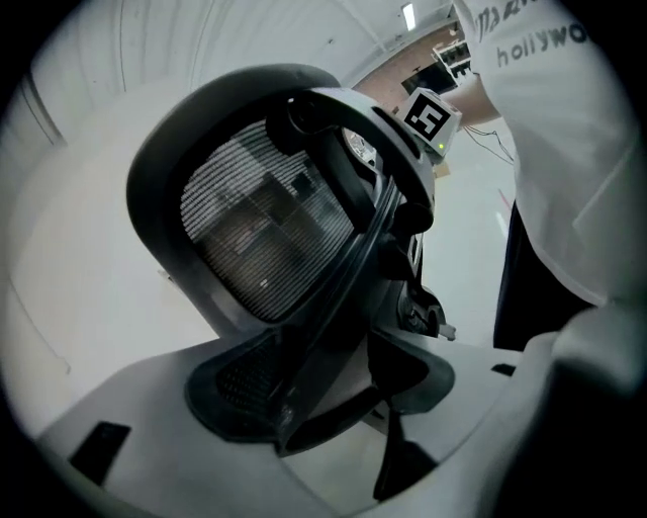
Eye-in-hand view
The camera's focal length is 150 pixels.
Relative to the camera, the point at (437, 185) sits at a depth of one hundred seventy-four centimetres.
